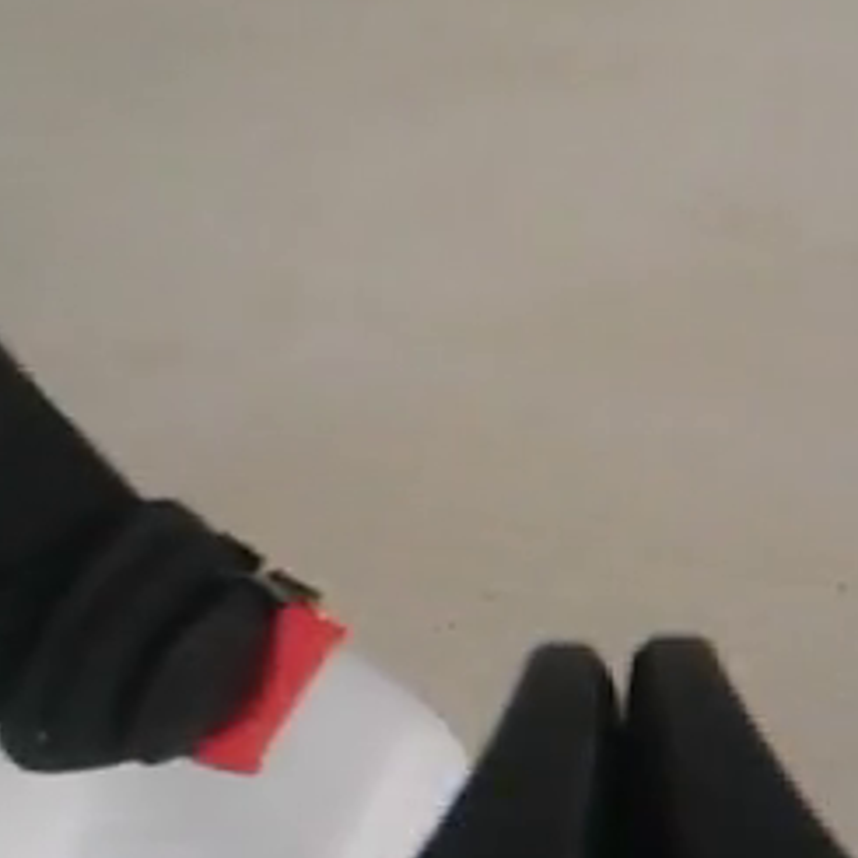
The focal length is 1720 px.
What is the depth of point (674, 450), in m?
0.371
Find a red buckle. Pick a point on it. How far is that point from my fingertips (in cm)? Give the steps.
Where the fingertips would meet: pixel (621, 760), depth ≈ 12.0 cm
Red buckle: pixel (302, 639), depth ≈ 19.9 cm
Ahead = object depth − fingertip depth = 19.9 − 12.0 = 7.9 cm
Right of the fingertips ≈ -3.7 cm
Down from the fingertips ≈ 0.7 cm
Straight-line distance = √(ahead² + right² + down²) = √(7.9² + (-3.7)² + 0.7²) = 8.8 cm
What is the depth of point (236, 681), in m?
0.190
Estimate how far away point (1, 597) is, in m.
0.176
